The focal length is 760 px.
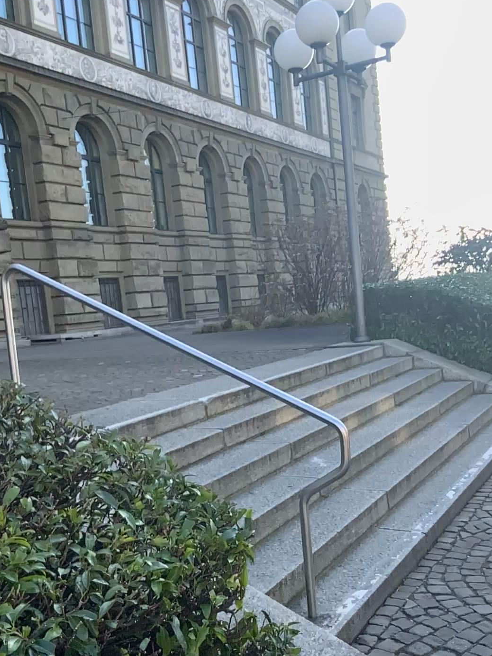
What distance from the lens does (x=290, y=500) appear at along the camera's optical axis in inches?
167

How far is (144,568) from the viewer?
2.04 metres

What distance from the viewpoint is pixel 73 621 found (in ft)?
5.85

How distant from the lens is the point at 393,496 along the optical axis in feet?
16.0

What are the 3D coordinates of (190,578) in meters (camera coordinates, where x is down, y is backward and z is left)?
(0.73, -2.18, 0.16)

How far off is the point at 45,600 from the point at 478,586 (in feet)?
8.49

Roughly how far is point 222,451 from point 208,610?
8.43 feet

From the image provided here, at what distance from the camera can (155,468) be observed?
2578 mm

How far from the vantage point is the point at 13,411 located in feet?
8.86

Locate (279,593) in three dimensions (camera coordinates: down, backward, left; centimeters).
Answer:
(119, -336, -15)

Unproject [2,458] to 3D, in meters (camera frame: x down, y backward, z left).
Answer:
(0.41, -2.38, 0.76)

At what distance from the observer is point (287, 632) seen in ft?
8.12

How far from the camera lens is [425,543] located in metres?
4.29

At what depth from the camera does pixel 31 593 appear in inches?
70.9
